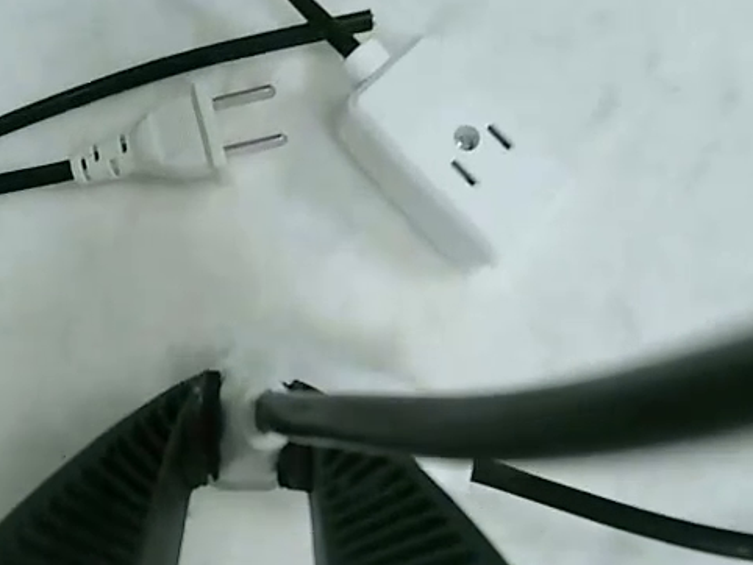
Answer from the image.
(1) To get to the white corded fitting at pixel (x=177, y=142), must the plug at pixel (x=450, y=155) move right or left in the picture?
Solution: left
(2) Is the width of the plug shorter than 50 mm?
Solution: yes
